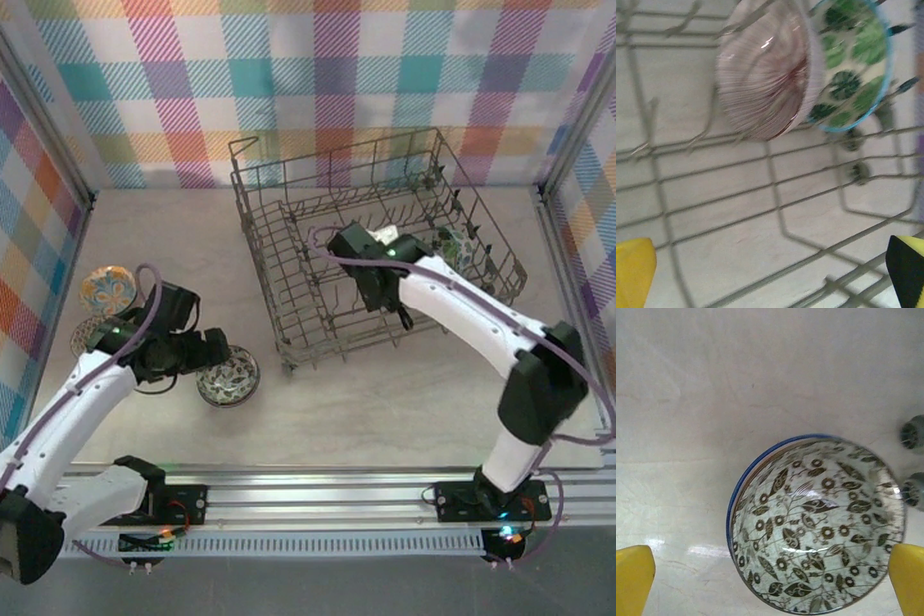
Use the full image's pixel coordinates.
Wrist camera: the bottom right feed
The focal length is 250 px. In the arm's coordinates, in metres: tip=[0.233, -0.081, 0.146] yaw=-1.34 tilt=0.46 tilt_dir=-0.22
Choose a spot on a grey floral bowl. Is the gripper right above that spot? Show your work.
Grey floral bowl: pixel (817, 523)
Going straight down, the gripper lands at: (745, 509)
Offset right in the image ≈ 0.062 m
Offset up in the image ≈ -0.021 m
Image right, in the arm's axes = (cos(yaw), sin(yaw)) = (cos(-1.34), sin(-1.34)) = (0.229, -0.973)
Image up, in the arm's axes = (-sin(yaw), cos(yaw)) = (0.973, 0.229)
Move = offset right × image right + offset up × image up = 0.062 × (0.229, -0.973) + (-0.021) × (0.973, 0.229) = (-0.006, -0.065) m
Target = tip + move = (0.233, -0.081) + (-0.006, -0.065) = (0.227, -0.146) m
Distance to move = √((-0.006)² + (-0.065)²) = 0.065 m
Lined up (within 0.02 m)? 0.065 ≥ 0.02, so no
